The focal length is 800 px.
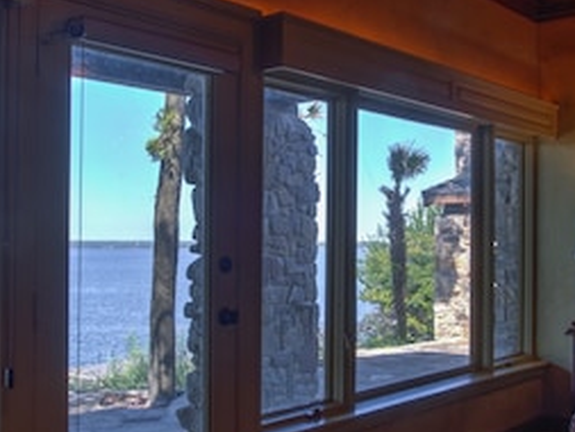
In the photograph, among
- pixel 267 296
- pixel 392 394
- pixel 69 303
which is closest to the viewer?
pixel 69 303

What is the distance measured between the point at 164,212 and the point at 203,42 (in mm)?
614

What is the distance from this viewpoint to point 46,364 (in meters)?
2.42

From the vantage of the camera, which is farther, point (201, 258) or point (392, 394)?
point (392, 394)

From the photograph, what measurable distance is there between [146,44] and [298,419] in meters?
1.62

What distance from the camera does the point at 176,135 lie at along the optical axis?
114 inches

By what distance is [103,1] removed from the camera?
100 inches

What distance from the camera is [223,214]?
296 centimetres

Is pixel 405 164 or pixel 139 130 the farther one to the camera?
pixel 405 164

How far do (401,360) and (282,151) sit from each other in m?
1.31

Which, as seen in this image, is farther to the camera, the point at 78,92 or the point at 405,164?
the point at 405,164

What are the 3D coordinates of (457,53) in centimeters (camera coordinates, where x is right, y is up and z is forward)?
(92, 87, 426)

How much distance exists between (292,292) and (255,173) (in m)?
0.58

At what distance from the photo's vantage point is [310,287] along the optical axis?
3466 millimetres

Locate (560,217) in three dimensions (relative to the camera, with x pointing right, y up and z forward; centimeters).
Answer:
(170, -1, 488)

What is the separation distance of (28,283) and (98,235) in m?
0.33

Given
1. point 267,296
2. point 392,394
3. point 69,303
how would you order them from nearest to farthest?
1. point 69,303
2. point 267,296
3. point 392,394

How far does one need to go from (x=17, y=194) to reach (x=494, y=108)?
110 inches

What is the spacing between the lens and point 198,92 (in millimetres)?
2963

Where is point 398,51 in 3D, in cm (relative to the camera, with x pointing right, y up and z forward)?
(52, 76, 369)

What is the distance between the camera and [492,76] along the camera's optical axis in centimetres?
452

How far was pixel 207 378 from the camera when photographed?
291cm

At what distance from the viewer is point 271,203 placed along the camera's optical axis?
3.26 m
